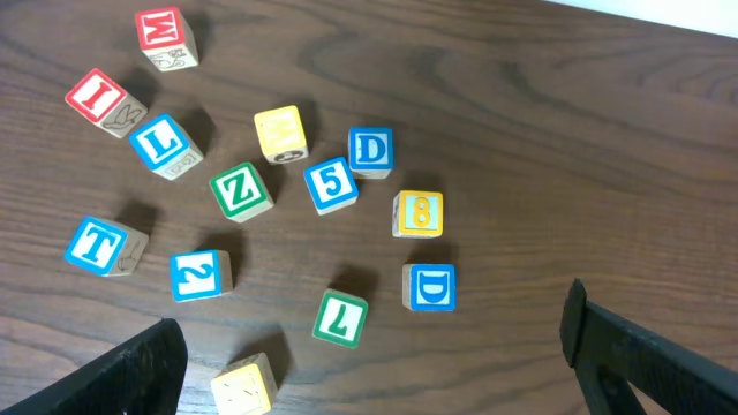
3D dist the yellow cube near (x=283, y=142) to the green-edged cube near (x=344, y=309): 120 millimetres
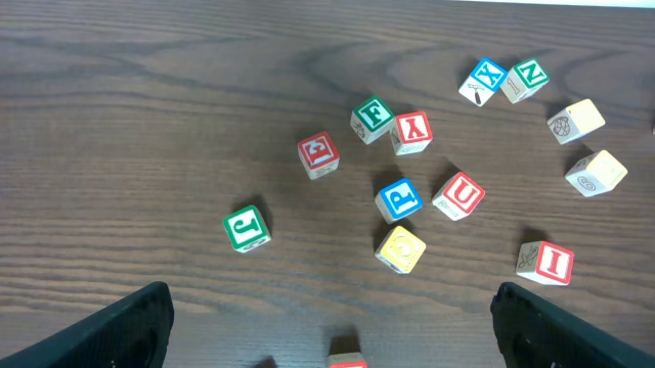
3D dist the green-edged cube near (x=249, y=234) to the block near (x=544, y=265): 255 millimetres
